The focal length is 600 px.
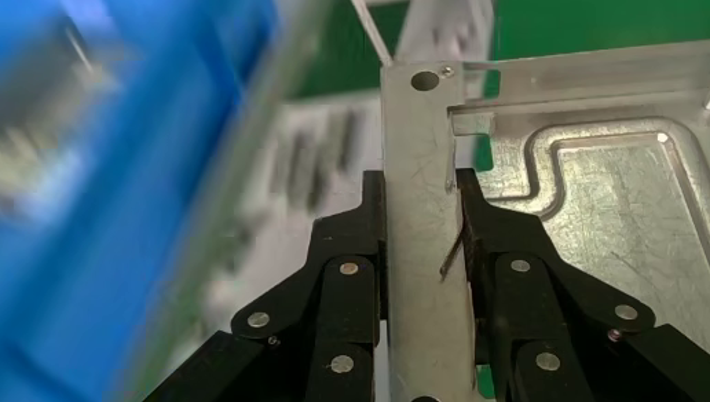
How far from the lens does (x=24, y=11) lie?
34.8 cm

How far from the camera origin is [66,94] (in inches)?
11.94

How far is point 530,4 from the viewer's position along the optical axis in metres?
0.66

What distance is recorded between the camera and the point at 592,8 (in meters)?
0.61

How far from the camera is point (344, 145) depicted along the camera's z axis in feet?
2.60
